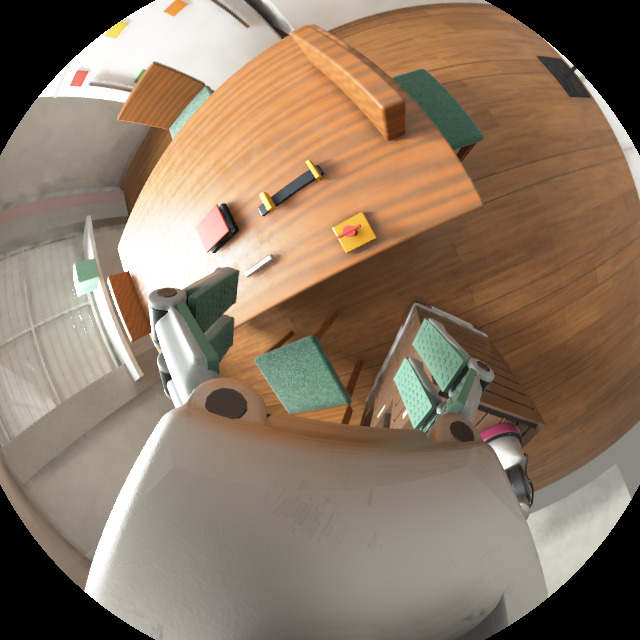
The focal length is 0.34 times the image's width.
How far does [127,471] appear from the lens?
116.7 centimetres

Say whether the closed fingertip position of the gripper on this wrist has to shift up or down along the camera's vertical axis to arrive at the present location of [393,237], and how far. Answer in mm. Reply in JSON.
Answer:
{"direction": "up", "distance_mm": 212}

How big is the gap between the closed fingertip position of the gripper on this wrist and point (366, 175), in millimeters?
506

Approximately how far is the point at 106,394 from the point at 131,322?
1182 mm

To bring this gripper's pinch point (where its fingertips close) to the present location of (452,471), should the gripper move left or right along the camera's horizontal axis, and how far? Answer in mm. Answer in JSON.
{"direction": "right", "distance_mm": 22}

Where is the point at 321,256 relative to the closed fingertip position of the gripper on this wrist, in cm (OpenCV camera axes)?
(0.0, -17.9, 44.2)

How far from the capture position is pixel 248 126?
484mm

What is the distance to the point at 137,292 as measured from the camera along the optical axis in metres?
1.00

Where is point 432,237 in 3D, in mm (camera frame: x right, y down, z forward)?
(639, -468, 1056)

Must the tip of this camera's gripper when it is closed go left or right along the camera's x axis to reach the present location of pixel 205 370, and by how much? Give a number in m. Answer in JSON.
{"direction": "left", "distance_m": 0.032}

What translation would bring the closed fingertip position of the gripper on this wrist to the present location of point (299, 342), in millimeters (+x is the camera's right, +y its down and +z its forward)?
(-104, 103, 926)

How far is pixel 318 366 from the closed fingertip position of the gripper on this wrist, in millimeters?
957

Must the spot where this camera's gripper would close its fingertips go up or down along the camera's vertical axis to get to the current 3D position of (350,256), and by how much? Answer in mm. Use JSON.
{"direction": "up", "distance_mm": 172}

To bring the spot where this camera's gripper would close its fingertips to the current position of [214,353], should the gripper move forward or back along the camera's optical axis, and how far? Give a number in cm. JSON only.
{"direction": "back", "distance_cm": 7.9}

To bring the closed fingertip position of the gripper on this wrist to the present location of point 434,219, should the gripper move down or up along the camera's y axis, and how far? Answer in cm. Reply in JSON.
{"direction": "up", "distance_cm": 25.2}

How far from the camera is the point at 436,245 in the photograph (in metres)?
1.06

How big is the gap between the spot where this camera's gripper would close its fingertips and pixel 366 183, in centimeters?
49.6

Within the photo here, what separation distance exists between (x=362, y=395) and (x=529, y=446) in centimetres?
195.5

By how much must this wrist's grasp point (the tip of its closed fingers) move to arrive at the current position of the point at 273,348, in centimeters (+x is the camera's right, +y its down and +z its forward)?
(-29.6, 17.2, 120.5)

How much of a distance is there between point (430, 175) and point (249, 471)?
1.969 feet
